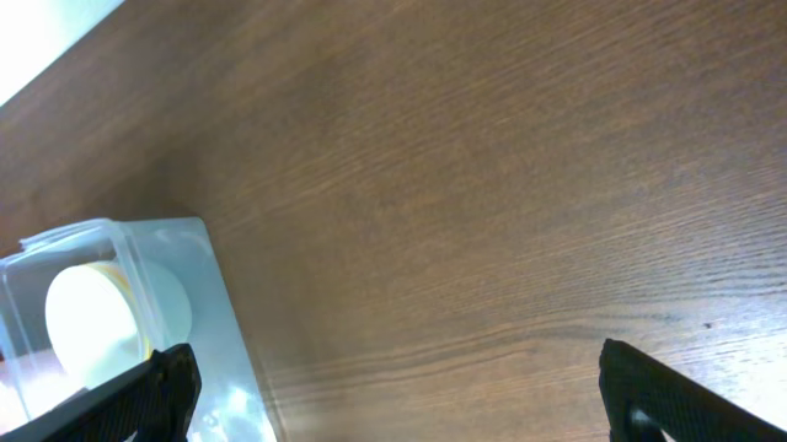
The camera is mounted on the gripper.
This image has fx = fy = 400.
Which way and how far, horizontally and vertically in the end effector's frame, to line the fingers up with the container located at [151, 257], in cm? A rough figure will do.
19 left, 9 down
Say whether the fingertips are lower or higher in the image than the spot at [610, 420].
higher
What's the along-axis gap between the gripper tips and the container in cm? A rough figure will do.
21
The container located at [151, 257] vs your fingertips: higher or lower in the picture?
higher
